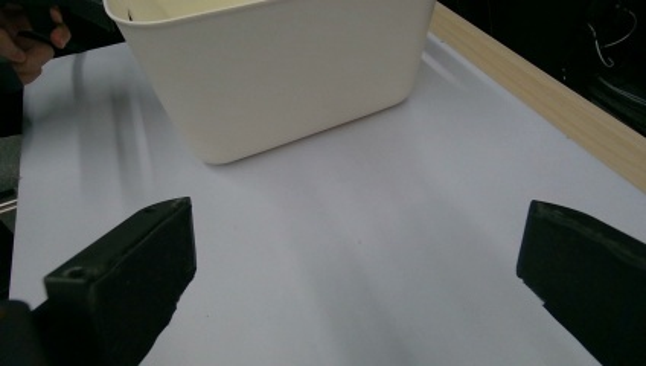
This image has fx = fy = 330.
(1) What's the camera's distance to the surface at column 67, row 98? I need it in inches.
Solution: 15.3 inches.
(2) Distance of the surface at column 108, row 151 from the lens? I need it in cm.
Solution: 33.7 centimeters.
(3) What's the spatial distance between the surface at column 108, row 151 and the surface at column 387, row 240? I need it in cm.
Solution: 29.1 centimeters.
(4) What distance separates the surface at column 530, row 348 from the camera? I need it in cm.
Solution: 21.7 centimeters.
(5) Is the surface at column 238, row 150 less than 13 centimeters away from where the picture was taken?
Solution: No.
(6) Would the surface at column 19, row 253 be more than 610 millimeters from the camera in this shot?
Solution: No.
